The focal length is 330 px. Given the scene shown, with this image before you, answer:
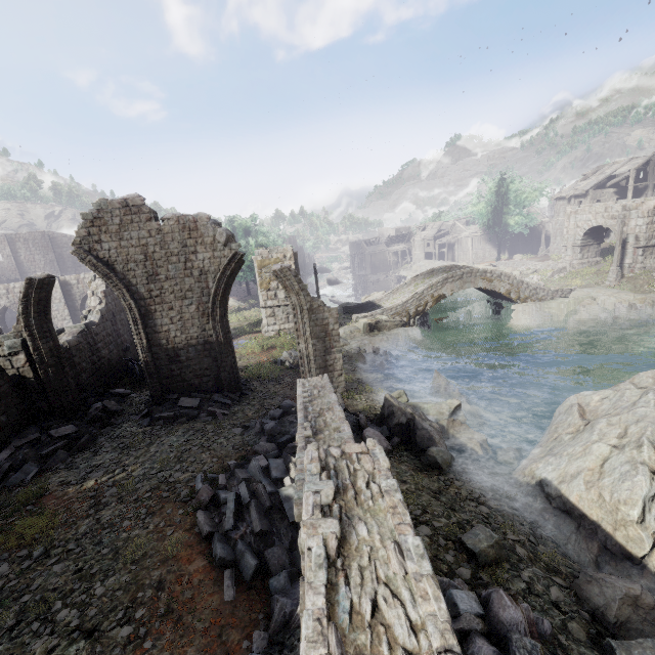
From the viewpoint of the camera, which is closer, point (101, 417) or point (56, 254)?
point (101, 417)

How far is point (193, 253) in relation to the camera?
11562 millimetres

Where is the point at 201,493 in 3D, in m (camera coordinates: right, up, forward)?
(-2.80, -3.69, 7.27)

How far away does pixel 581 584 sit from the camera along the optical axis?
571 centimetres

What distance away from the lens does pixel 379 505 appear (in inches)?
111

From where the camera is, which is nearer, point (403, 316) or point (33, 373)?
point (33, 373)

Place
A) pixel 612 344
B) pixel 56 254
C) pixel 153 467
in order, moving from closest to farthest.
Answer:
1. pixel 153 467
2. pixel 612 344
3. pixel 56 254

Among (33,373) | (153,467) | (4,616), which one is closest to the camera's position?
(4,616)

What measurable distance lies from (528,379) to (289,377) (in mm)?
13266

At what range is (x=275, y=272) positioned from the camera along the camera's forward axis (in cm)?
1237

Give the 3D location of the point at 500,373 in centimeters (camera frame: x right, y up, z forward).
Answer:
(1022, -268, 1930)

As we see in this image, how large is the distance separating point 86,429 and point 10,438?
1951mm

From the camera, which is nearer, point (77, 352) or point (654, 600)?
point (654, 600)

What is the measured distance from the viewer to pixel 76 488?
8273mm

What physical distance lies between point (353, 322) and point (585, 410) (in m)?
17.2

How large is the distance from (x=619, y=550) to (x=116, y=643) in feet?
28.8

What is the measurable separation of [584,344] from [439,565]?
21.4 meters

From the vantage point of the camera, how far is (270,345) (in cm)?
2078

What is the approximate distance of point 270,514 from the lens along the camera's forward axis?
6.54m

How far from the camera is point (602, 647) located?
470 centimetres

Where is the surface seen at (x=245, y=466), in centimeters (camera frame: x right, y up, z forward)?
(-214, -361, 852)

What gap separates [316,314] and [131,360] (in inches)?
420

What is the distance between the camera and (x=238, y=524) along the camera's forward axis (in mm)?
6441
